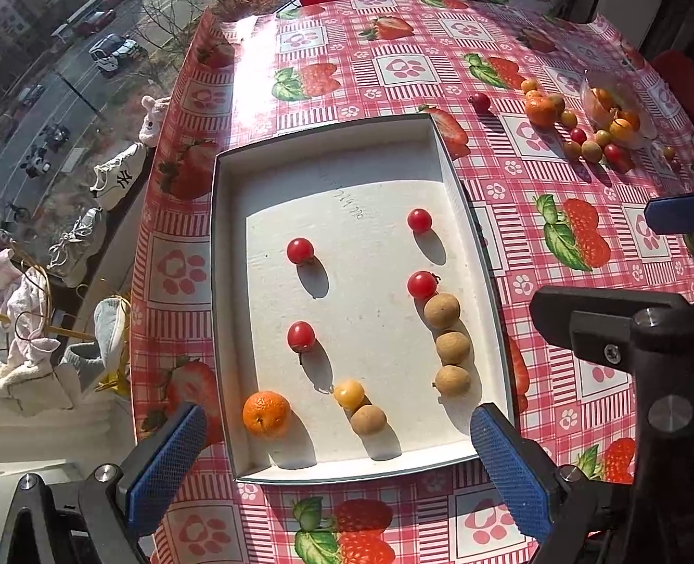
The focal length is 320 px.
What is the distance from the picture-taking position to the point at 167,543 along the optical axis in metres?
0.171

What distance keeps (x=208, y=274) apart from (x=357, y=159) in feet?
0.587

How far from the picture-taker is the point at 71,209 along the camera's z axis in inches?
30.07

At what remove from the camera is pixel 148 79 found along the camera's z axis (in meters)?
1.601

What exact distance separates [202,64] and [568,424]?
2.013ft

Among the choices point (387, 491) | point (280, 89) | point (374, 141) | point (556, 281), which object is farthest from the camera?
point (280, 89)

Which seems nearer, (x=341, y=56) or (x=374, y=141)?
(x=374, y=141)

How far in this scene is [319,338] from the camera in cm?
25.2

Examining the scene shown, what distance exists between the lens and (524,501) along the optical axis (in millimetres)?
60

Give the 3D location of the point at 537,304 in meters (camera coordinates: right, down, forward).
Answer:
(0.060, 0.006, 0.088)

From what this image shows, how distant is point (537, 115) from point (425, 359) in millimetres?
299

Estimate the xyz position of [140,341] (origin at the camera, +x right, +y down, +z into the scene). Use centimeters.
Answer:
(-16.8, 4.5, 21.9)

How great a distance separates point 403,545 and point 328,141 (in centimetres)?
37.1

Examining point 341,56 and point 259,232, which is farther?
point 341,56

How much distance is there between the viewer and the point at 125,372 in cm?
62.2

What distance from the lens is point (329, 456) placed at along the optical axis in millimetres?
227

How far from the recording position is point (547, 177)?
280mm

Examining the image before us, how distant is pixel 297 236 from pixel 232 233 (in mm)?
66

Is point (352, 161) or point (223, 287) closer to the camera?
point (223, 287)

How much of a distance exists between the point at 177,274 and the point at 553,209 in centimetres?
36.9

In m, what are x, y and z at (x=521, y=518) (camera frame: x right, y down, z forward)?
(0.048, 0.062, 0.059)

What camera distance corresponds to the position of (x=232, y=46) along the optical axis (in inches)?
15.59

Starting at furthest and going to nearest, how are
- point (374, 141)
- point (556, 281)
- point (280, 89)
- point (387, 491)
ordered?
point (280, 89)
point (374, 141)
point (556, 281)
point (387, 491)
